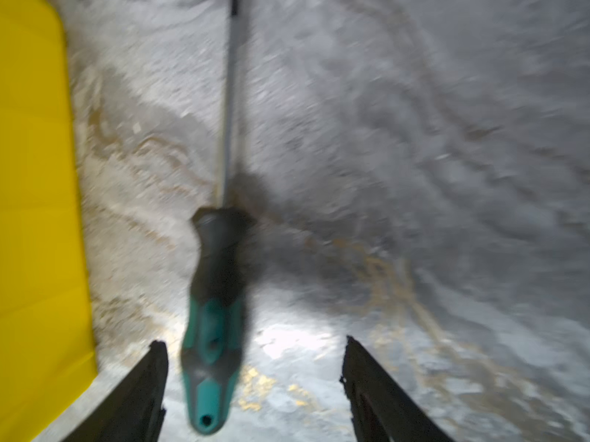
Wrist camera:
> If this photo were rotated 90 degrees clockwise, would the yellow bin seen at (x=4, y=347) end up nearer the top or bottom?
Top.
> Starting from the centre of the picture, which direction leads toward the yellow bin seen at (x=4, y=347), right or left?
Left.
